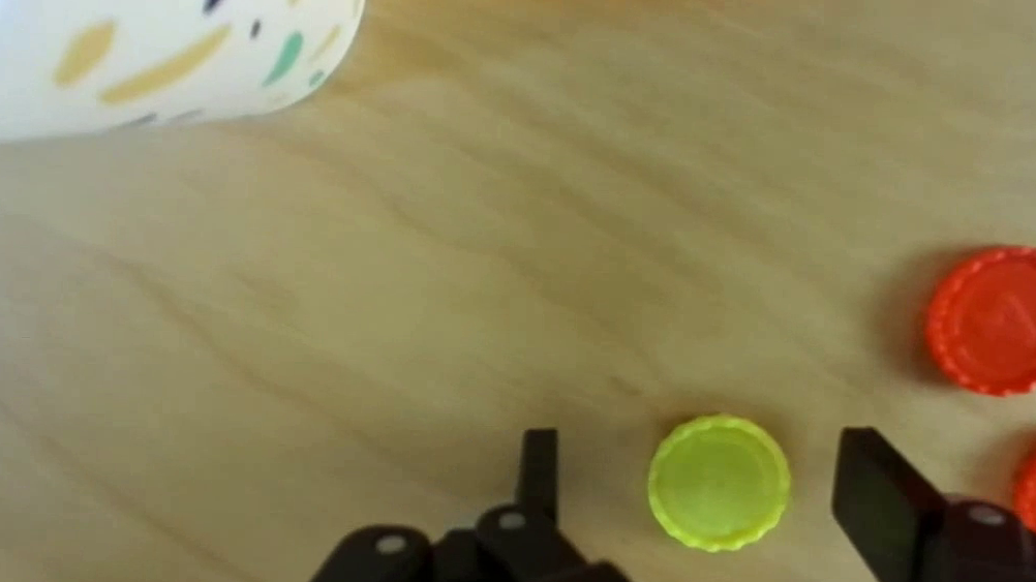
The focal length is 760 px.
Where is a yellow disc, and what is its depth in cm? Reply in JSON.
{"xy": [721, 484], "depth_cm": 17.2}
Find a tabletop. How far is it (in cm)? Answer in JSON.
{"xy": [363, 310], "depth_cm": 16.9}
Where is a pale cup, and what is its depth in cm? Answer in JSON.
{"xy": [155, 63], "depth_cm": 8.6}
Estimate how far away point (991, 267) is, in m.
0.16
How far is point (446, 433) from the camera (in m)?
0.18
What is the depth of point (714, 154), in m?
0.15
